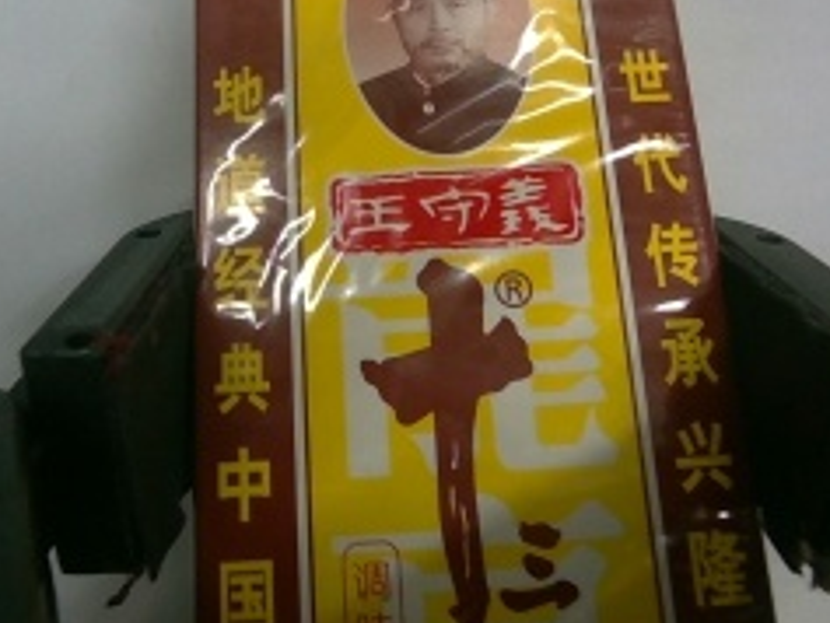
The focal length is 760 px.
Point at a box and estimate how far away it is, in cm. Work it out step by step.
Position in the image: (474, 495)
Opposite edges: (201, 248), (712, 248)
Apparent size = 712 - 201 = 511 px
Actual size ≈ 5.5 cm
Distance = focal length × actual size / apparent size = 760 × 5.5 / 511 = 8.2 cm
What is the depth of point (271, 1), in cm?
9.1
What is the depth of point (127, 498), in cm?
6.2
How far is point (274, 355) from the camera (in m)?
0.078
